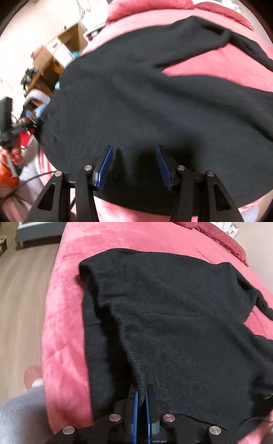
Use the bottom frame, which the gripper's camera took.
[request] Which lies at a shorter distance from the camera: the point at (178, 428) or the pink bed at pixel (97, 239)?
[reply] The point at (178, 428)
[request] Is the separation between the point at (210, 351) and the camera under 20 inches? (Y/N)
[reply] Y
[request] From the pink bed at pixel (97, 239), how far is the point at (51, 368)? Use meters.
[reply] Roughly 0.352 meters
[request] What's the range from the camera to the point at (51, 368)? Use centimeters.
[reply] Roughly 15.7 centimeters
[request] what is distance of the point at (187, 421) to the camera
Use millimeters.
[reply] Roughly 69 millimeters
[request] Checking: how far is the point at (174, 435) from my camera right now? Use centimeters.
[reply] Roughly 6.1 centimeters
